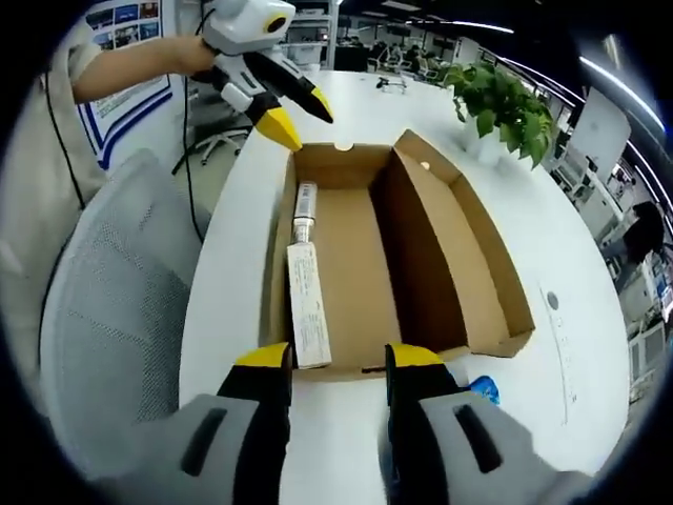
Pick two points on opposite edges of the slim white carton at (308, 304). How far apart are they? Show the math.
Physical span ~ 2.7 cm
Edges: (291, 307), (322, 303)
Apparent span = sqrt((322 - 291)**2 + (307 - 303)**2) = 31 px
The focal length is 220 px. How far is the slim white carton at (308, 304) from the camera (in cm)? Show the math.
Depth = focal length * physical span / apparent span = 220 * 2.7 / 31 = 19.2 cm
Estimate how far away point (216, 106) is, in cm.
146.3
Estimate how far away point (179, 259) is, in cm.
26.1
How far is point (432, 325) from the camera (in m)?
0.19
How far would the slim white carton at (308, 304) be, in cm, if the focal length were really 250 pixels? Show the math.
Depth = focal length * physical span / apparent span = 250 * 2.7 / 31 = 21.8 cm
